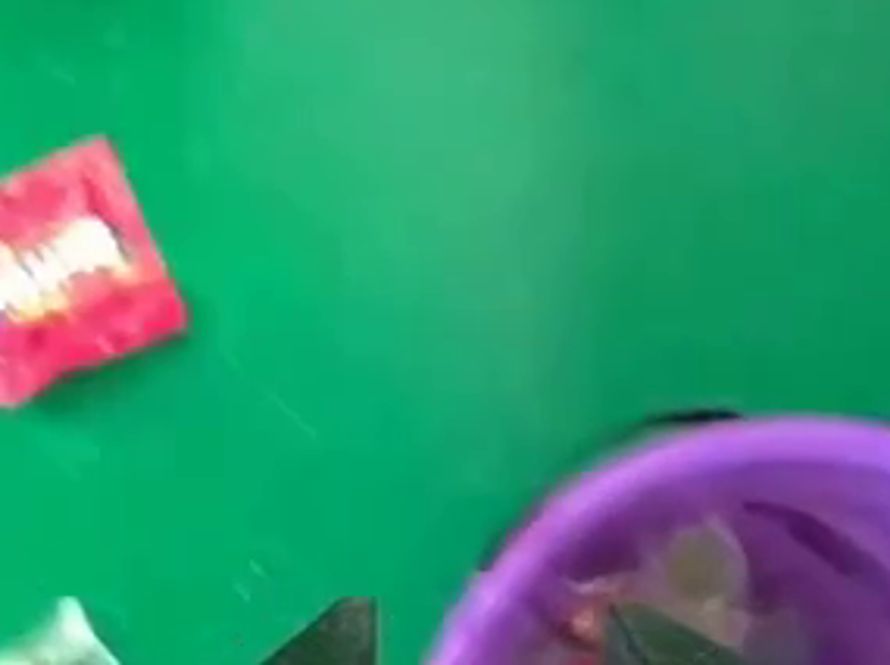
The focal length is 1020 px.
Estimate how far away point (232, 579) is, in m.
0.35
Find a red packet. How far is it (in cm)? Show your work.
Position in the image: (51, 288)
Edges: (0, 182), (84, 367)
Size in pixels = √((84 - 0)² + (367 - 182)²) = 203 px
Physical size ≈ 7.3 cm
Distance = focal length × physical size / size in pixels = 1020 × 7.3 / 203 = 36.7 cm
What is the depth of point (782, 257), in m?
0.35
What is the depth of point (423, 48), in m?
0.35
